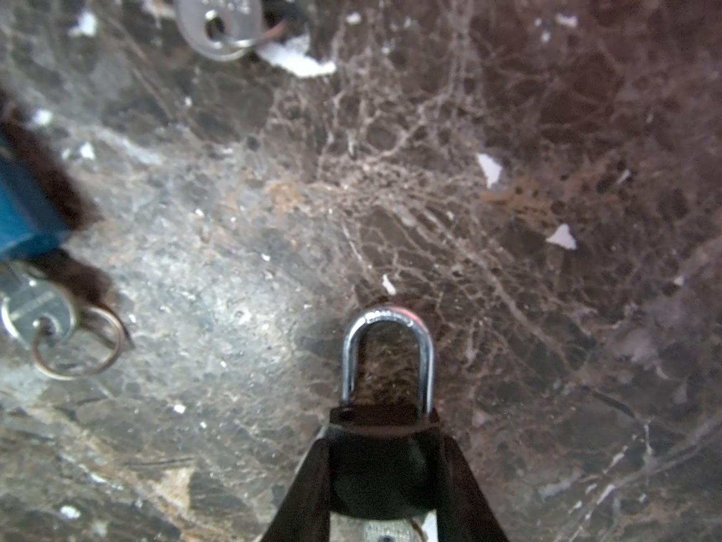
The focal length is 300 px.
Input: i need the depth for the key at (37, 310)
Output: about 8.2 cm
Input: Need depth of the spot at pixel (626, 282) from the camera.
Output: about 8.4 cm
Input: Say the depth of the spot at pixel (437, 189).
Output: about 8.2 cm
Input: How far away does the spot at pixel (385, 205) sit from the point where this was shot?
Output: about 8.3 cm
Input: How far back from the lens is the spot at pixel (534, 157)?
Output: about 8.0 cm
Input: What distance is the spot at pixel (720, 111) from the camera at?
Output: about 7.6 cm
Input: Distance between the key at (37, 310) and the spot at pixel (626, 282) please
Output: about 16.1 cm
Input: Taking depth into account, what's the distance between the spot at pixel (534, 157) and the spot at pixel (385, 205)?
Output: about 4.2 cm
